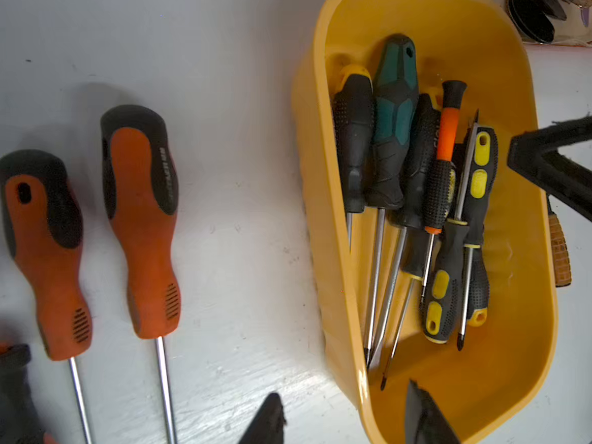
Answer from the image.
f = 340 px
Operator: Which side edge, left or right, could the black-and-orange-handled screwdriver seen at 40,210 reach with the shorter sideways trip?
Robot: left
Operator: If the two vertical halves of the frame changed places, would the black-and-orange-handled screwdriver seen at 40,210 be found to the right of the centre line?
Robot: yes
